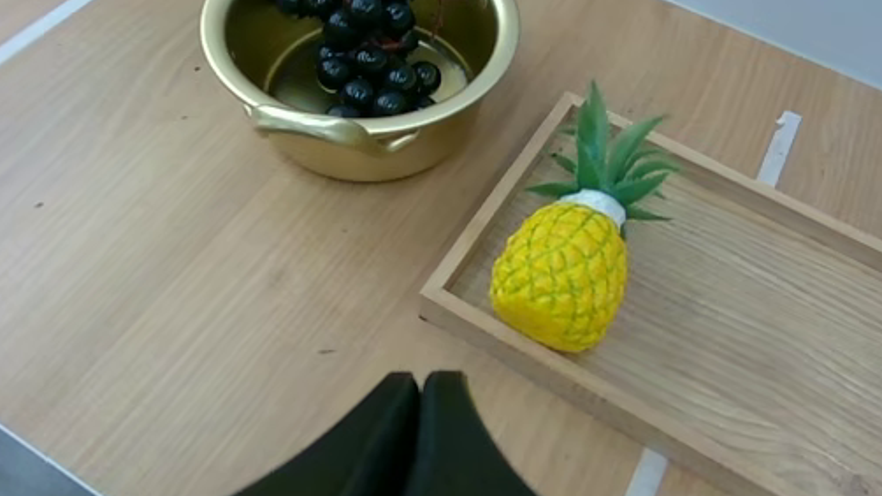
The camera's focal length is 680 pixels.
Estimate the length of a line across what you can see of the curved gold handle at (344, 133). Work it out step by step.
True size ≈ 7.6 cm
Edges: (252, 119), (410, 144)
Apparent size = √((410 − 252)² + (144 − 119)²) = 160 px
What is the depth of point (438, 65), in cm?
42.8
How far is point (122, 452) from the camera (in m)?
0.296
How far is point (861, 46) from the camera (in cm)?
45.5
